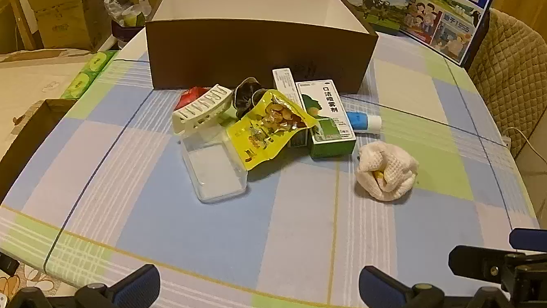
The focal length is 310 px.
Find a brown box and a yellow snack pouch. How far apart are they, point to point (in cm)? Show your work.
Brown box: pixel (214, 30), depth ~ 37.5 cm
Yellow snack pouch: pixel (264, 130), depth ~ 35.8 cm
Offset in the image plane ~ 16.4 cm
Depth offset = 37.5 - 35.8 = 1.7 cm
Total distance = sqrt(offset in the image plane**2 + depth offset**2) = sqrt(16.4**2 + 1.7**2) = 16.5 cm
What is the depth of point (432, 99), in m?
0.52
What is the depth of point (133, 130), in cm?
38.8
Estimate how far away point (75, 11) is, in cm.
89.5
